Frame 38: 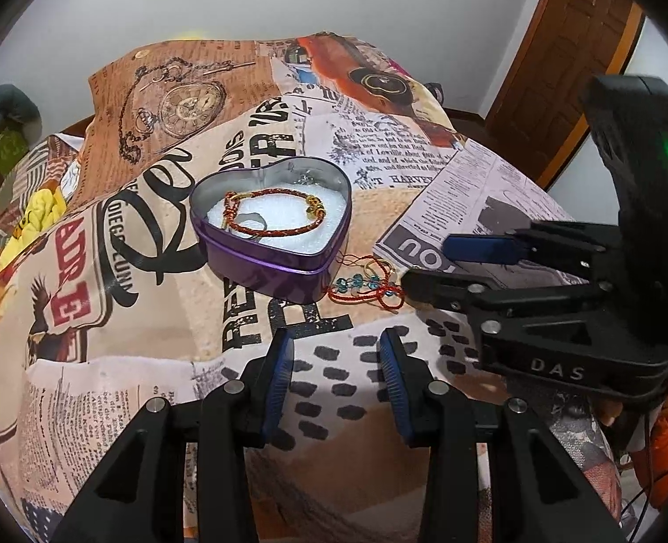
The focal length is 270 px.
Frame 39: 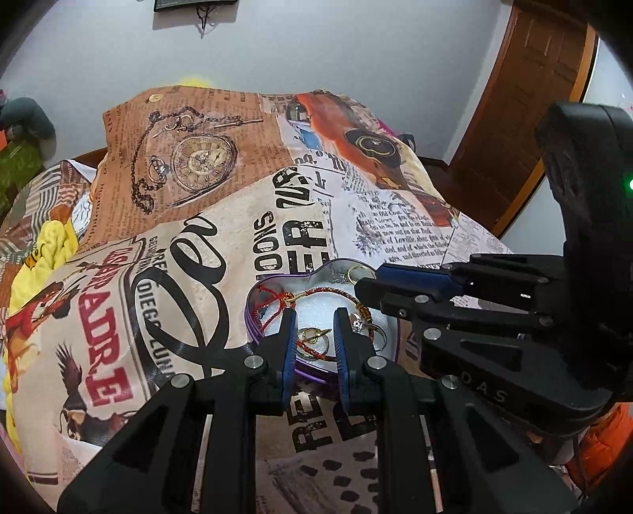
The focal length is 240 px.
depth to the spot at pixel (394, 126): 154.1 cm
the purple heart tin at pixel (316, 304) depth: 16.3 cm
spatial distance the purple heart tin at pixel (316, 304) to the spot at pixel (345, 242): 9.3 cm
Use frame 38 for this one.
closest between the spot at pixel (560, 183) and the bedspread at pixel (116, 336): The bedspread at pixel (116, 336)
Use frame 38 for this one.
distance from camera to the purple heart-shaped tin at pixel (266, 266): 12.5 cm
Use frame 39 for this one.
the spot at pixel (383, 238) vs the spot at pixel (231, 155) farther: The spot at pixel (231, 155)
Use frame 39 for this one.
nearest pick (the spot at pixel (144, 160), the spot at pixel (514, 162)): The spot at pixel (144, 160)
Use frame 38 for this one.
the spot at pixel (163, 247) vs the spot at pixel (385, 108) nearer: The spot at pixel (163, 247)
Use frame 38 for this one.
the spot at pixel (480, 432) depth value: 6.2 cm
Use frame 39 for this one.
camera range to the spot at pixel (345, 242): 23.9 cm
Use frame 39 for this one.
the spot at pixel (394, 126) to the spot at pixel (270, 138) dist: 149.3 cm
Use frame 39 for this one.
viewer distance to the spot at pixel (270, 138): 40.9 cm
